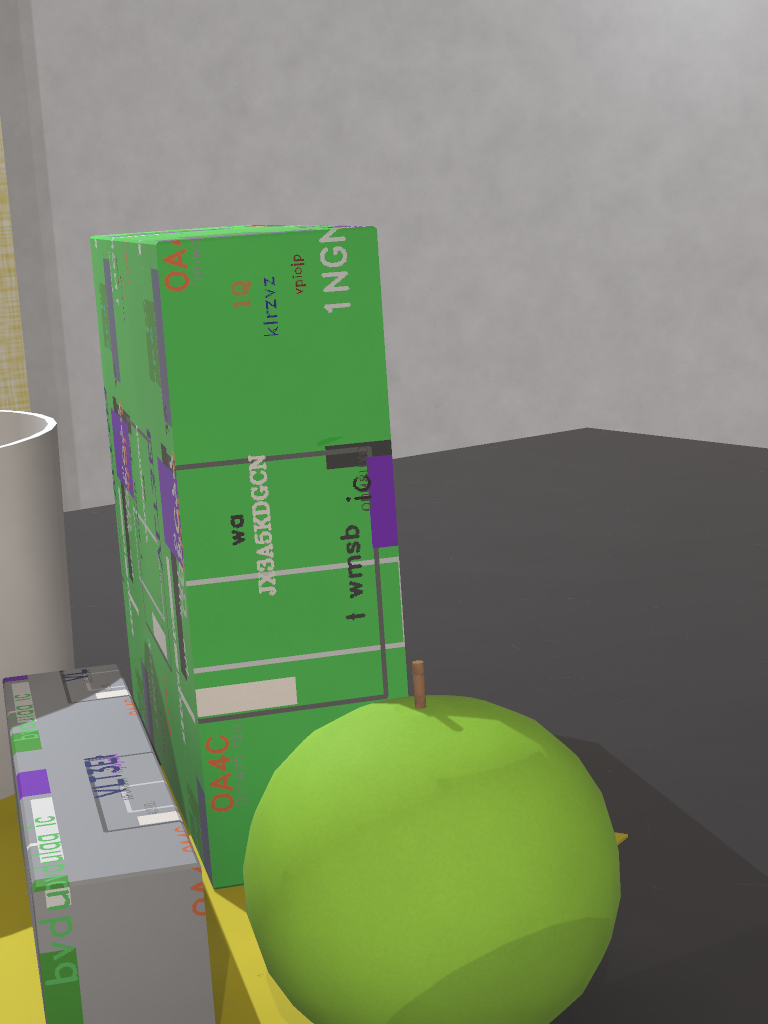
> Camera distance of the box seen at column 104, row 857?
A) 58 centimetres
B) 41 centimetres
C) 116 centimetres
D) 82 centimetres
B) 41 centimetres
> How far is the point at column 261, row 366 from me, looking through this camera?
A) 139 centimetres
B) 48 centimetres
C) 81 centimetres
B) 48 centimetres
> Estimate the distance between the camera and the point at column 305, row 764.
A) 55 centimetres
B) 115 centimetres
C) 38 centimetres
D) 80 centimetres
C) 38 centimetres
> Give me the range from the camera to the point at column 313, row 607.
A) 49 centimetres
B) 25 centimetres
A) 49 centimetres
> How far is the point at column 155, row 710 from where the picture was taken?
A) 108 centimetres
B) 61 centimetres
B) 61 centimetres
> Given the point at column 651, row 62 and the point at column 257, row 907, return the one closer to the camera.
A) the point at column 651, row 62
B) the point at column 257, row 907
B) the point at column 257, row 907
